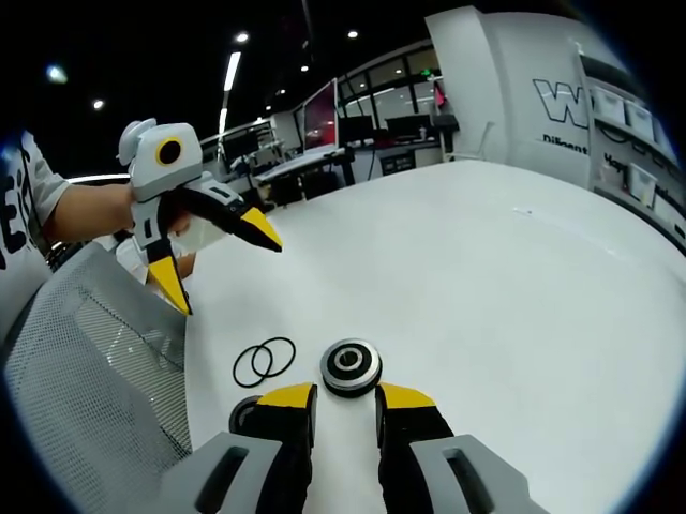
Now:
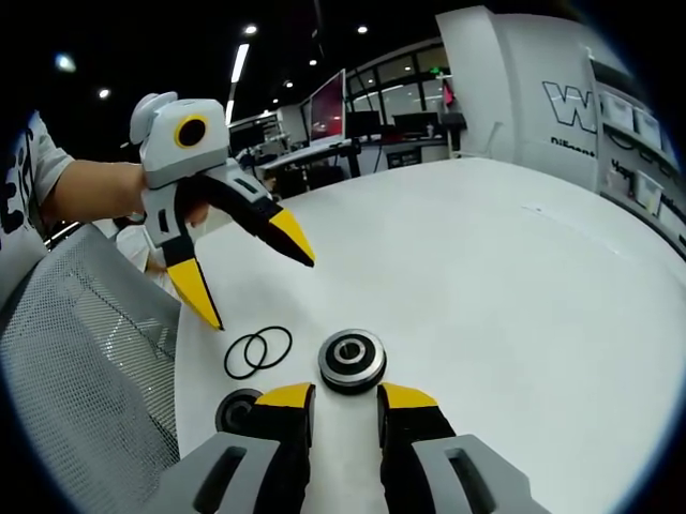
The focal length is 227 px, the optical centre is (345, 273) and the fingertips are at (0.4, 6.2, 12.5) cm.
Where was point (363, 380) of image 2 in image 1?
[362, 384]
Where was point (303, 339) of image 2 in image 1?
[306, 349]
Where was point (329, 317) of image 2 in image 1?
[328, 327]
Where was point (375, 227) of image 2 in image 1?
[369, 237]
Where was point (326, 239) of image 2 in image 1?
[321, 249]
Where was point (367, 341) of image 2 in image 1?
[364, 349]
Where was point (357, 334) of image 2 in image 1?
[355, 343]
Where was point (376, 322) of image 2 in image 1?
[371, 330]
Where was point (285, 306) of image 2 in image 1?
[285, 316]
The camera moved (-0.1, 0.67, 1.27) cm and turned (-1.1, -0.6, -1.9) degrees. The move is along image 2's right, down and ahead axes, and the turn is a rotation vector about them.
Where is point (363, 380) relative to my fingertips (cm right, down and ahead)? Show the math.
Same point in image 1: (362, 384)
Lens distortion: small
Corrected for the turn = (362, 384) rotated by (1.1, 0.6, 1.9) degrees = (361, 379)
Parallax in x = 361 - 363 = -2 px, too small to triangulate
Depth ~ 11.8 cm
Right of the camera ~ 1.0 cm
Down from the camera ~ 6.1 cm
From the fingertips = (right, down, depth) - fingertips = (1.0, 6.1, 11.8) - (0.4, 6.2, 12.5) = (0.6, -0.1, -0.7) cm
Would the fingertips close on that exact spot? yes
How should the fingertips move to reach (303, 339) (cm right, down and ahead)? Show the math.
Same point in image 1: (306, 349)
Lens distortion: small
Corrected for the turn = (306, 349) rotated by (1.1, 0.6, 1.9) degrees = (306, 343)
Parallax in y = 343 - 339 = 4 px, too small to triangulate
Depth ~ 17.1 cm
Right of the camera ~ -3.3 cm
Down from the camera ~ 5.2 cm
From the fingertips = (right, down, depth) - fingertips = (-3.3, 5.2, 17.1) - (0.4, 6.2, 12.5) = (-3.7, -1.0, 4.6) cm
Would the fingertips close on that exact spot? no
